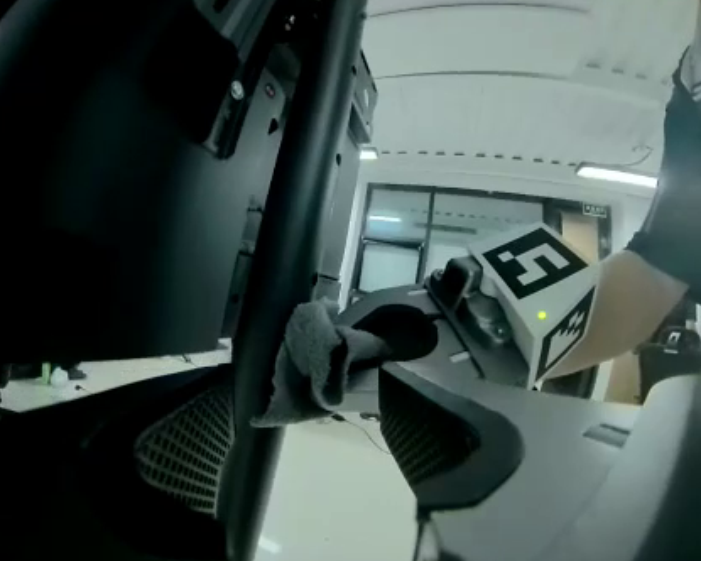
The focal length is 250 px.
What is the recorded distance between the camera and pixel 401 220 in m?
3.73

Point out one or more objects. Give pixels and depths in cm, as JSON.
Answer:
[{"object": "TV stand pole", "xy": [306, 205], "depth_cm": 16.2}]

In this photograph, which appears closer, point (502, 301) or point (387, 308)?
point (502, 301)

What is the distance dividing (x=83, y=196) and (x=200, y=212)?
0.09m

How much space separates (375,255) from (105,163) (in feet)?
12.25

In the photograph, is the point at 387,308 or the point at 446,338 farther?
the point at 387,308

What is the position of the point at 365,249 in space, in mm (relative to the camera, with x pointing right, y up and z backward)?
(232, 465, -3825)

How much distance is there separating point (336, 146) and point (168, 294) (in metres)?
0.17

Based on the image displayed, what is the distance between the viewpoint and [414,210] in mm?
3680

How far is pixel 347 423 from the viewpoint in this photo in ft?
6.67

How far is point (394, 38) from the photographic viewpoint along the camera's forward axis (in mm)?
1168

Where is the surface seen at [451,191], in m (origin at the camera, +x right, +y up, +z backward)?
(1.521, 1.258, -3.560)

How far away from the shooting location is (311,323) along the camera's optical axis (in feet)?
0.45

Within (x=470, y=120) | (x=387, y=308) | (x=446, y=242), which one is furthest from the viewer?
(x=446, y=242)

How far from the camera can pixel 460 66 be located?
1.32m

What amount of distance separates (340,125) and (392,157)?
364.7 centimetres

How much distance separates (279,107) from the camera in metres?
0.25

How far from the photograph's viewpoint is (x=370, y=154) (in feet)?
8.54
